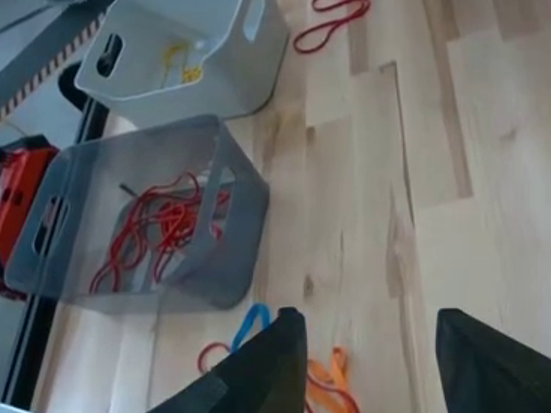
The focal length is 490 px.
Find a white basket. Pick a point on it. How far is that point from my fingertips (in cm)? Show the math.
Where the fingertips would meet: at (374, 328), depth ≈ 11.0 cm
White basket: at (199, 17), depth ≈ 53.6 cm
Forward = object depth - fingertip depth = 53.6 - 11.0 = 42.6 cm
Right of the fingertips ≈ -15.3 cm
Down from the fingertips ≈ -27.1 cm
Total distance = √(forward² + right² + down²) = √(42.6² + (-15.3)² + (-27.1)²) = 52.8 cm
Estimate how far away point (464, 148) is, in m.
0.355
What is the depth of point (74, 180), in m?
0.446
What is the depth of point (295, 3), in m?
0.524
